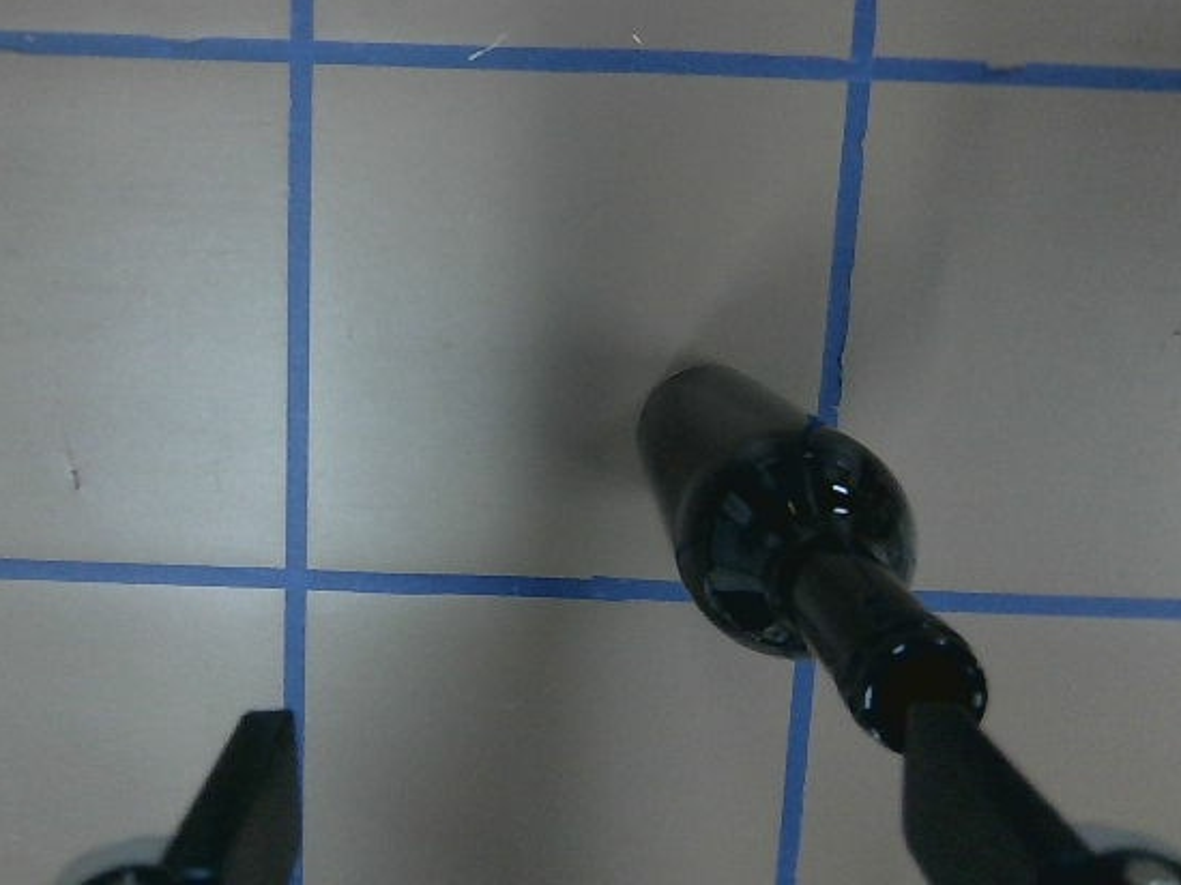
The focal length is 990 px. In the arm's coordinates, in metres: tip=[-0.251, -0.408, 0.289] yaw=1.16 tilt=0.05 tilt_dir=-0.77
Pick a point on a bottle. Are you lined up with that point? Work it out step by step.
Bottle: pixel (784, 518)
Spot straight below the gripper: (555, 402)
Offset right in the picture ≈ 0.062 m
Offset up in the picture ≈ -0.002 m
Picture right, in the arm's axes = (cos(yaw), sin(yaw)) = (cos(1.16), sin(1.16)) = (0.399, 0.917)
Picture up, in the arm's axes = (-sin(yaw), cos(yaw)) = (-0.917, 0.399)
Move = offset right × picture right + offset up × picture up = 0.062 × (0.399, 0.917) + (-0.002) × (-0.917, 0.399) = (0.027, 0.056) m
New position = tip + move = (-0.251, -0.408) + (0.027, 0.056) = (-0.224, -0.352) m
Distance to move = √(0.027² + 0.056²) = 0.062 m
Lined up (within 0.02 m)? 0.062 ≥ 0.02, so no
